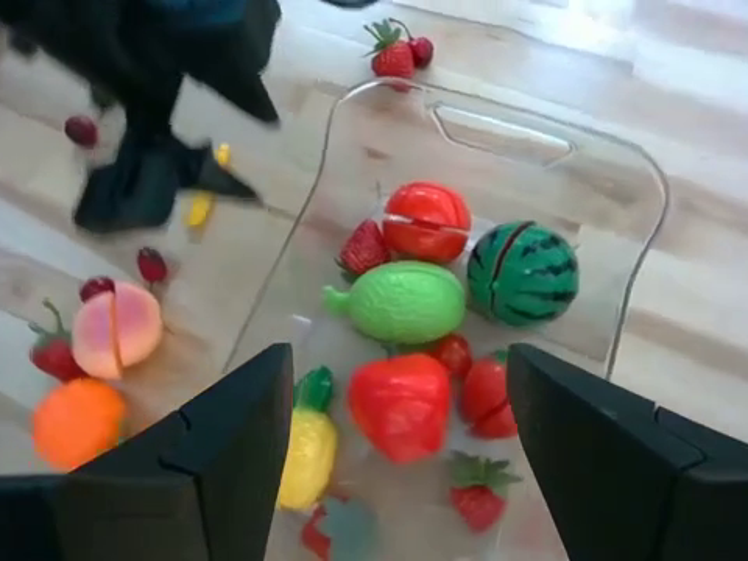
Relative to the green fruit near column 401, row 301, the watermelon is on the right in the image.
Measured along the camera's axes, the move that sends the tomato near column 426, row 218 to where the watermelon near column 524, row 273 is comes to 0.047 m to the right, 0.032 m down and 0.034 m back.
